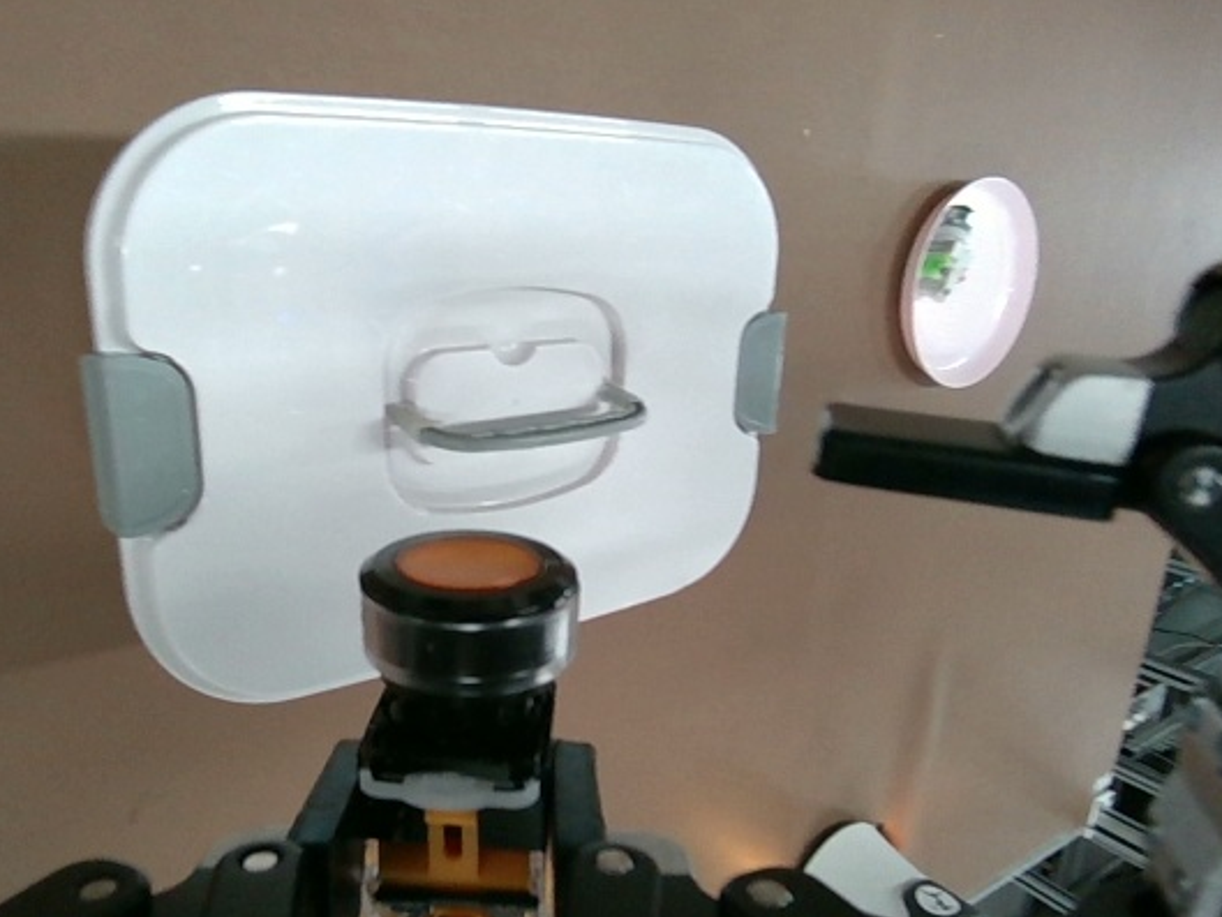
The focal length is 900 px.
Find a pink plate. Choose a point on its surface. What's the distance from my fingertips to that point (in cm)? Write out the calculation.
Where the fingertips would meet: at (459, 824), depth ≈ 16.4 cm
Pink plate: at (962, 326), depth ≈ 81.5 cm
Forward = object depth - fingertip depth = 81.5 - 16.4 = 65.1 cm
Right of the fingertips ≈ 41.9 cm
Down from the fingertips ≈ -20.8 cm
Straight-line distance = sqrt(forward^2 + right^2 + down^2) = sqrt(65.1^2 + 41.9^2 + (-20.8)^2) = 80.2 cm
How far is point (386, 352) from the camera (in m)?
0.357
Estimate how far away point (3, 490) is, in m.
0.432
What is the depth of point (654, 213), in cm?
41.3
